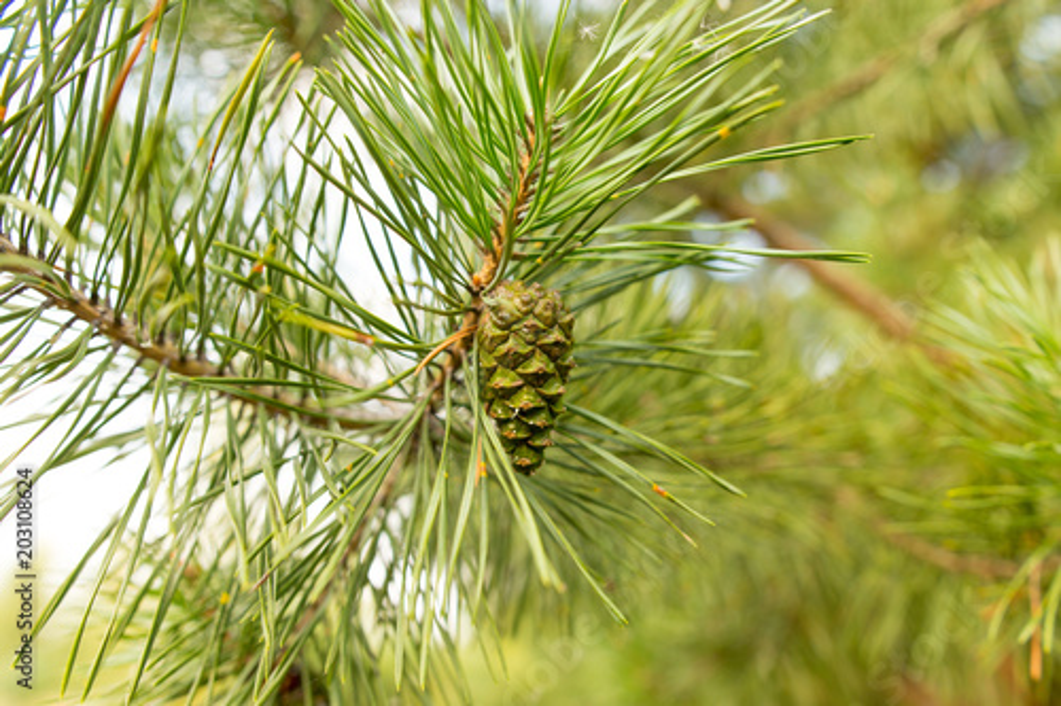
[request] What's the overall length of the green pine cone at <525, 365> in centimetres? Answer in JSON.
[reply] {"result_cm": 4.0}
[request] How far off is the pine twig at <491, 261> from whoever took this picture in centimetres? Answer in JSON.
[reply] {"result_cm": 22.4}
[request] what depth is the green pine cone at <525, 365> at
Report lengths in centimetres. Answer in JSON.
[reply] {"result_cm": 20.8}
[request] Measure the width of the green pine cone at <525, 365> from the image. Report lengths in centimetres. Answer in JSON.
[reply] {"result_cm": 2.0}
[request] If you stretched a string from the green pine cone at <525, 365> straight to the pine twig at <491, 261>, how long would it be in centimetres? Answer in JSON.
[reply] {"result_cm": 2.9}
